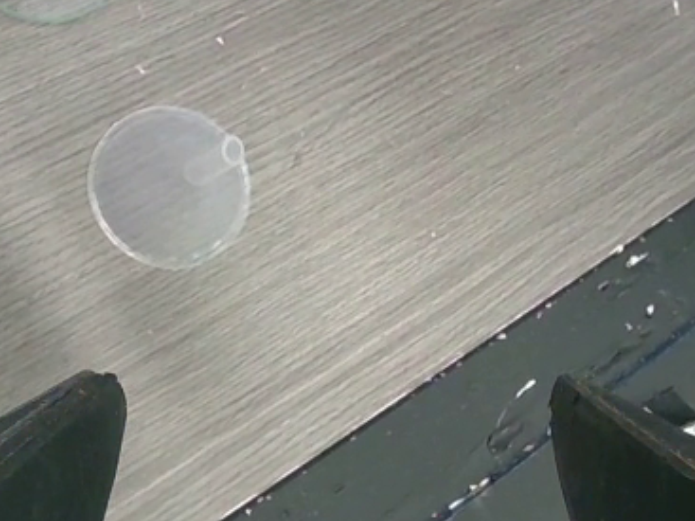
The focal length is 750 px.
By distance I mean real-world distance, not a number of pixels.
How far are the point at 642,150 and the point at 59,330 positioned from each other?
0.30 metres

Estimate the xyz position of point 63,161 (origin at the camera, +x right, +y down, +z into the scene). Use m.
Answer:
(-0.107, -0.037, 0.282)

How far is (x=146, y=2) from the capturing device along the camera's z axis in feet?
0.97

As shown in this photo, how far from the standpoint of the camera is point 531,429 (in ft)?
1.19

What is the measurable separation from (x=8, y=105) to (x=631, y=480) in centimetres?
25.2

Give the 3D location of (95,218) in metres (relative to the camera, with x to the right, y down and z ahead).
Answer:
(-0.096, -0.016, 0.286)

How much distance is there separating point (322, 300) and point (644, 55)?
8.66 inches

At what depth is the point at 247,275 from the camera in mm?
309

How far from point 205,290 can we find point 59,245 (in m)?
0.06

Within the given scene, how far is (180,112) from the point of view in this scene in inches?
11.78

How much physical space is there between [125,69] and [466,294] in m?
0.18

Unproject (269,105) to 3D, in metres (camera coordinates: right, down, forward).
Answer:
(-0.032, -0.064, 0.314)

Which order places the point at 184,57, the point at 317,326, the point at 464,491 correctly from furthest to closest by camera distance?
the point at 464,491 > the point at 317,326 > the point at 184,57

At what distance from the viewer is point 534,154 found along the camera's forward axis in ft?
1.20

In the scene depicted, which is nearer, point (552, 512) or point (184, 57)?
point (184, 57)

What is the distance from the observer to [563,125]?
1.223ft

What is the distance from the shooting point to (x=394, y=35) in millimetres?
337

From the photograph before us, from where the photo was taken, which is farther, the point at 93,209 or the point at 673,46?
the point at 673,46

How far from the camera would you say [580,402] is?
130 millimetres

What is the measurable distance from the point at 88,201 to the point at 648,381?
0.962ft

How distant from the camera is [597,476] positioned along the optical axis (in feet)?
0.40

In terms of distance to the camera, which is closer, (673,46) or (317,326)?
(317,326)

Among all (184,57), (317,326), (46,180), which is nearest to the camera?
(46,180)
